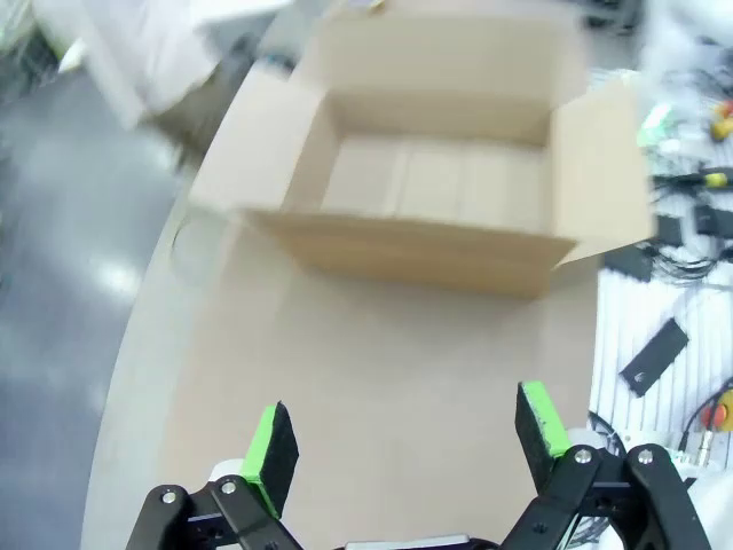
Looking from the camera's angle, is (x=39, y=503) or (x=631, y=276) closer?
(x=631, y=276)

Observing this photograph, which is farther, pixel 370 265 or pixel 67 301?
pixel 67 301

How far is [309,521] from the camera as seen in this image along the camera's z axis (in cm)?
48.8

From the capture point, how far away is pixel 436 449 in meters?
0.493

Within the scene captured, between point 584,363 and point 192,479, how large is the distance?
58.3cm

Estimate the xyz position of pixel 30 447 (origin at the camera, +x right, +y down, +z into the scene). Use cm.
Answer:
(-183.7, 92.1, 161.9)

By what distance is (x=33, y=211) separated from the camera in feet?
7.577

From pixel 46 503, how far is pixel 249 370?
2027mm

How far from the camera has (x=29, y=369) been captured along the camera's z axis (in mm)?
1804

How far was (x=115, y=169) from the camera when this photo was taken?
7.208 ft

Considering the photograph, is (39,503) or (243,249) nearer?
(243,249)

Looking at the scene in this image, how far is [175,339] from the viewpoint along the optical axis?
1657mm

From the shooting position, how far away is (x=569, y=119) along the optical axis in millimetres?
490

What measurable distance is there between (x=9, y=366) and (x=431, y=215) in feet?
8.792

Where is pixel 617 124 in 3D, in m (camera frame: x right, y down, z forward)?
(0.305, -0.187, 0.409)

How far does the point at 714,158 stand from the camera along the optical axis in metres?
0.676

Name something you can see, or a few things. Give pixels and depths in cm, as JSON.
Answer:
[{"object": "box", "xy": [435, 195], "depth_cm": 62.2}]

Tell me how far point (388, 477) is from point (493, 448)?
0.138 meters
